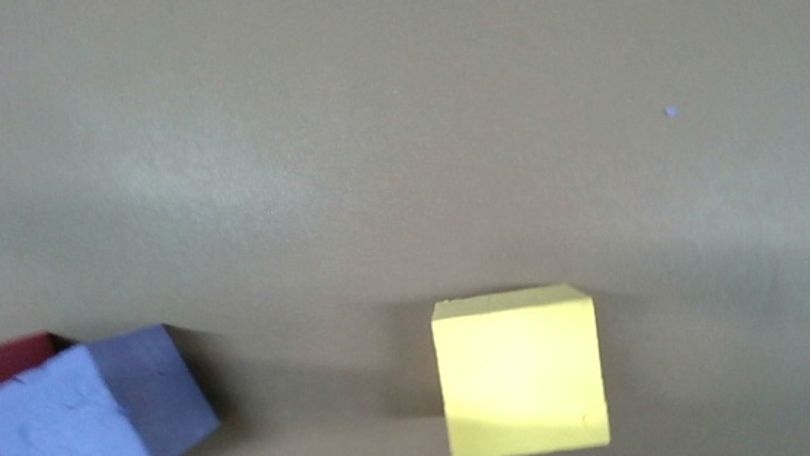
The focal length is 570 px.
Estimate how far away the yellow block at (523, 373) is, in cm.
22.3
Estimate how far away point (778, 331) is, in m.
0.278
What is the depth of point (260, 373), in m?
0.286
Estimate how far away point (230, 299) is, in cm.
28.1
